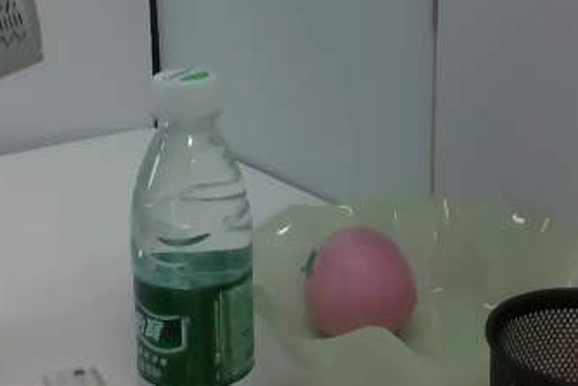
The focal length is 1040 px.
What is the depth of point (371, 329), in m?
0.493
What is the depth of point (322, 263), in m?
0.603
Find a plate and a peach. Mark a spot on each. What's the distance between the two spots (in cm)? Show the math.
Plate: at (535, 262), depth ≈ 63.0 cm
Peach: at (359, 284), depth ≈ 58.5 cm
Offset across the image ≈ 11.1 cm
Depth offset = 63.0 − 58.5 = 4.5 cm
Distance = √(offset across the image² + depth offset²) = √(11.1² + 4.5²) = 12.0 cm
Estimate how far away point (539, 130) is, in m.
0.636
